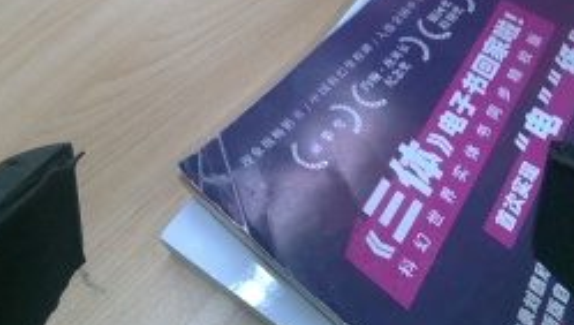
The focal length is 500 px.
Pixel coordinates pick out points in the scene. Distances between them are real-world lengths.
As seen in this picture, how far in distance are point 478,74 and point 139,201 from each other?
139 mm

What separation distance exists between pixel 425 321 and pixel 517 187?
2.21 inches

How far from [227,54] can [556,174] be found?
0.172 metres

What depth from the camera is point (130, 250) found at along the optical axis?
0.610 feet

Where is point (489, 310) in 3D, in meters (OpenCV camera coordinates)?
(0.059, 0.043, 0.152)

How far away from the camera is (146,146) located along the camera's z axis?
0.674 ft

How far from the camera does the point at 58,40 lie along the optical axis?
0.759ft

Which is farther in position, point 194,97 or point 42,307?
point 194,97

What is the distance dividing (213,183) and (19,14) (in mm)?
157

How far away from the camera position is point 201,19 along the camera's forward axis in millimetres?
237

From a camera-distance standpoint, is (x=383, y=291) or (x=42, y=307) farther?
(x=383, y=291)

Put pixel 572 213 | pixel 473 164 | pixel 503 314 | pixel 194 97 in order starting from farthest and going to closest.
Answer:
pixel 194 97, pixel 473 164, pixel 503 314, pixel 572 213

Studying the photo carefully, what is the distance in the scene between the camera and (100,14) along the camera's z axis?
23.8 cm

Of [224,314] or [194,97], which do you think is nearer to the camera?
[224,314]

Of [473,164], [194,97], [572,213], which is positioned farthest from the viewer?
[194,97]

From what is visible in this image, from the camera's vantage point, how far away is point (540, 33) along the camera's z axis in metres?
0.199

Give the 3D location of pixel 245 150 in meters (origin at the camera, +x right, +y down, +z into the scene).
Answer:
(-0.015, -0.004, 0.171)

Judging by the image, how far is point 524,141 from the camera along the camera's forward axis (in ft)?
0.586

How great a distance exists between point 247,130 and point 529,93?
0.104 metres

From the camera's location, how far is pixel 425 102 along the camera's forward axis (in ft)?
0.606

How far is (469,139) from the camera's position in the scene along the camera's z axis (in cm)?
17.8

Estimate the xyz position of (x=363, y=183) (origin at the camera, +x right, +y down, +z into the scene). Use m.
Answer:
(0.025, 0.007, 0.169)

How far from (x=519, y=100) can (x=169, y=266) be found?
0.464 feet
